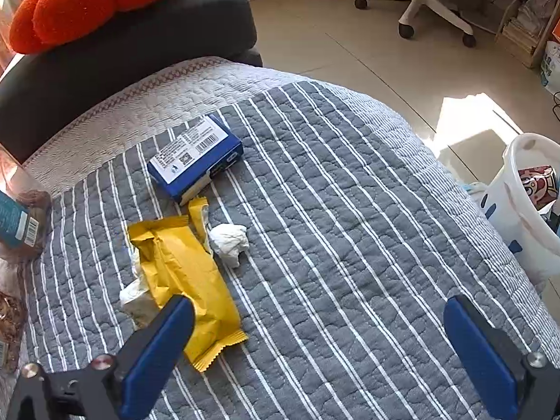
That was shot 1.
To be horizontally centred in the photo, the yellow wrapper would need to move right.
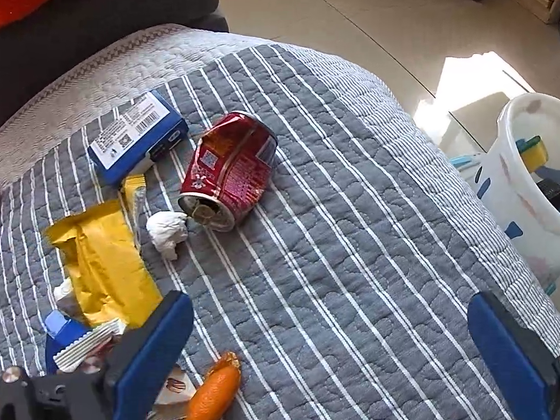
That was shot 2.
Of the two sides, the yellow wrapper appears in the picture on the left.
